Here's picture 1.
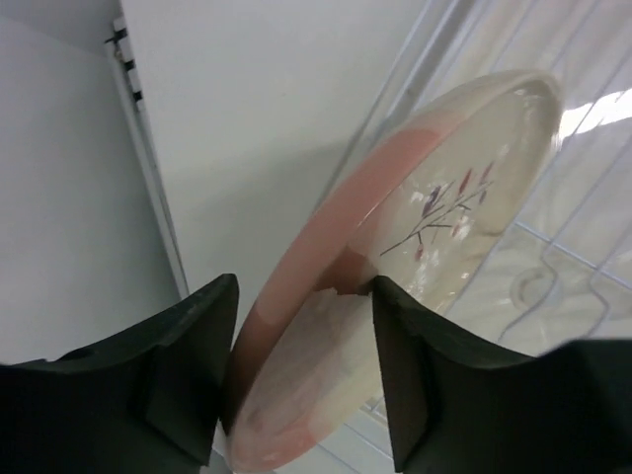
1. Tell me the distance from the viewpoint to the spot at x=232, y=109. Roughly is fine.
32 cm
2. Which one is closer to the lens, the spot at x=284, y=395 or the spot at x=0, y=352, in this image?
the spot at x=284, y=395
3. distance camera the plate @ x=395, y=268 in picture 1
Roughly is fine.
14 cm
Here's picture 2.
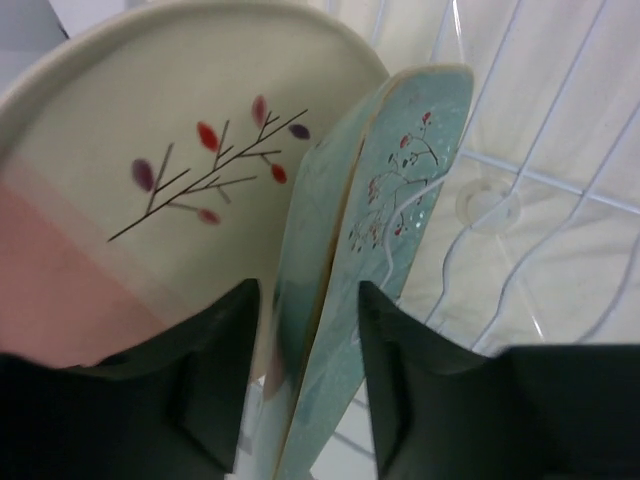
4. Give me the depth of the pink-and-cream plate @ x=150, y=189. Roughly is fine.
13 cm
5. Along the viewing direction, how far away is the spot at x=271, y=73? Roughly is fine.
14 cm
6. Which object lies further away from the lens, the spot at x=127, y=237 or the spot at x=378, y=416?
the spot at x=127, y=237
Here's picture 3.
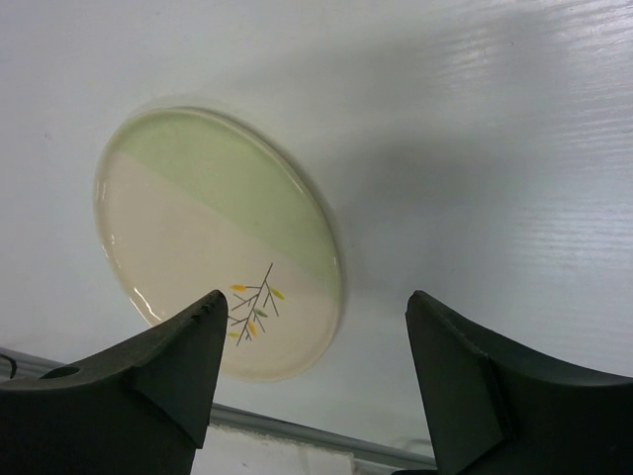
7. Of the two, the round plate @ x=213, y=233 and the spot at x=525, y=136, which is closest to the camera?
the spot at x=525, y=136
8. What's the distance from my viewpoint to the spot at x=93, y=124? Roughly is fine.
28 cm
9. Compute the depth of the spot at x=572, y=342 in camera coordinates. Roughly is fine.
20 cm
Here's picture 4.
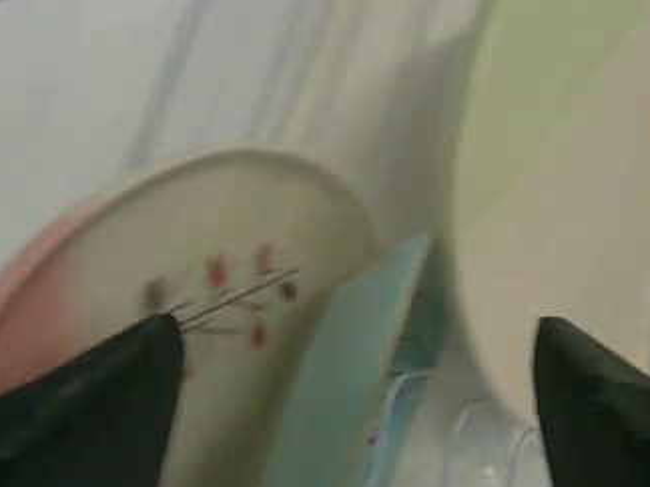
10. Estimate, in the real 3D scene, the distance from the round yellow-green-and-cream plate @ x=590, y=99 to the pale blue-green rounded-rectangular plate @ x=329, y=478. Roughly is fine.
15 cm
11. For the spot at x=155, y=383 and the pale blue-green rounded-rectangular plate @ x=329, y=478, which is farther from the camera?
the pale blue-green rounded-rectangular plate @ x=329, y=478
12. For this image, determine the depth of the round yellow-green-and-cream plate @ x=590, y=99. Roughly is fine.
26 cm
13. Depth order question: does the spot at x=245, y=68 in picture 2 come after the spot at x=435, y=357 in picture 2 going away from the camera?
yep
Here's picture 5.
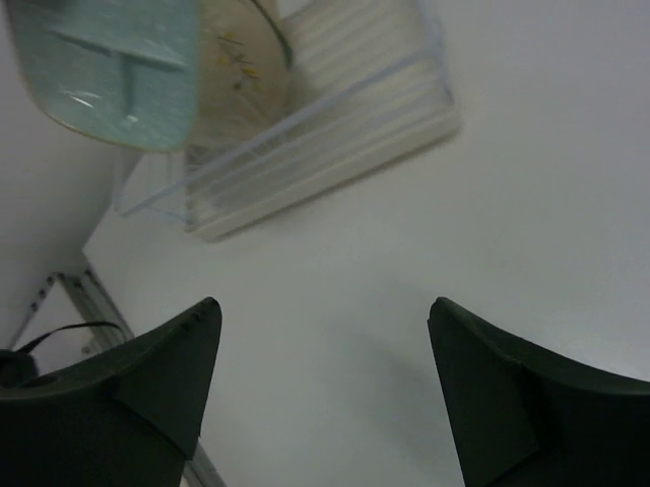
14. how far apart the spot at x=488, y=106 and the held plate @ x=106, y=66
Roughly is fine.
35 cm
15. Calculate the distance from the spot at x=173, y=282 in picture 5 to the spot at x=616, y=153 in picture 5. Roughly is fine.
55 cm
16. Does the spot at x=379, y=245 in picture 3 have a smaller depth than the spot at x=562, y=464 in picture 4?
nope
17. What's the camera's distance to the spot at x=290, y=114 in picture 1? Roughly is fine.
30 cm
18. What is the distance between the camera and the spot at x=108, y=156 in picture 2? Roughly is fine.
12 cm
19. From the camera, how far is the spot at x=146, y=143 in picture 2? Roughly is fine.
12 cm
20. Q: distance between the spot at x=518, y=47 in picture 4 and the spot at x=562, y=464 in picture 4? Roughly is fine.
14 cm
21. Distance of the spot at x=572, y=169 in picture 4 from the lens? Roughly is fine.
27 cm
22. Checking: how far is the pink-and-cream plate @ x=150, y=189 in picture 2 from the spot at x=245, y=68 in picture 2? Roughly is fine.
5 cm
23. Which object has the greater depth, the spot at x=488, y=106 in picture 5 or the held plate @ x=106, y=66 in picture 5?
the spot at x=488, y=106 in picture 5
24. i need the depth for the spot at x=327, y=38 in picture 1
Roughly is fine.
29 cm
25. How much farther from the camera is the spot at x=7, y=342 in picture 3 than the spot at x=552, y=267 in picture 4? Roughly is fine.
26 cm
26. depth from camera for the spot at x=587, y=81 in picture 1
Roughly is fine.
24 cm
